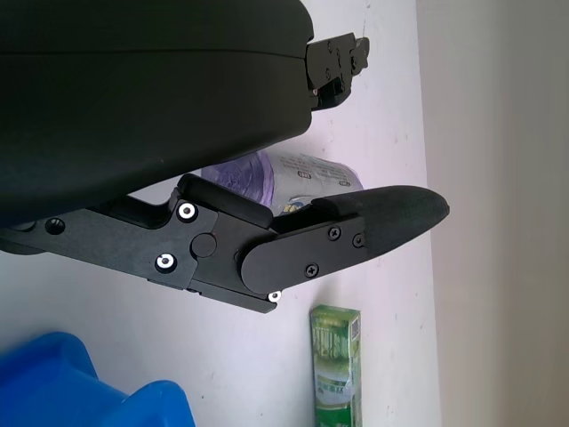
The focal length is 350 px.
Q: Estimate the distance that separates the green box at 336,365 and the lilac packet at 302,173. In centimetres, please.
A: 15.5 centimetres
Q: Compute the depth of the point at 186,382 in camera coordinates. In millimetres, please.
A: 186 millimetres
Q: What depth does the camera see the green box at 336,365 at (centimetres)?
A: 26.0 centimetres
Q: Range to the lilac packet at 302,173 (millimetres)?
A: 190 millimetres
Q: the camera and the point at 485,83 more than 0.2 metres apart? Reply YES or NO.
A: YES
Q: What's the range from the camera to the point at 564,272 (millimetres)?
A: 434 millimetres
